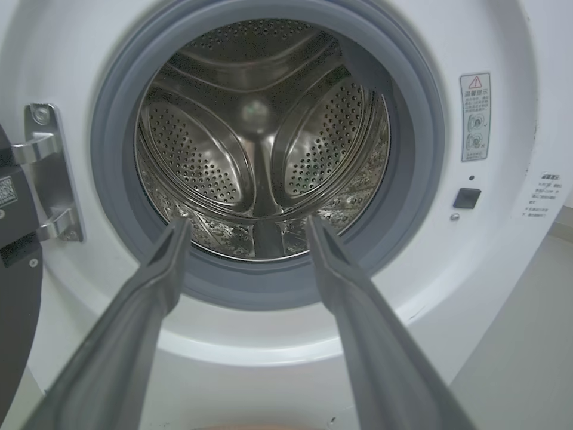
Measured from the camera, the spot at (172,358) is 0.374 meters away.
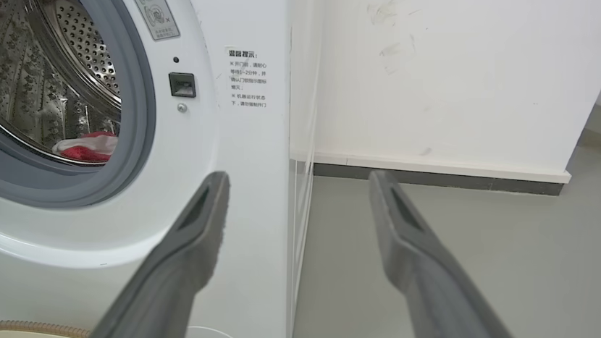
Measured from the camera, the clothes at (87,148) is 0.537 meters away.
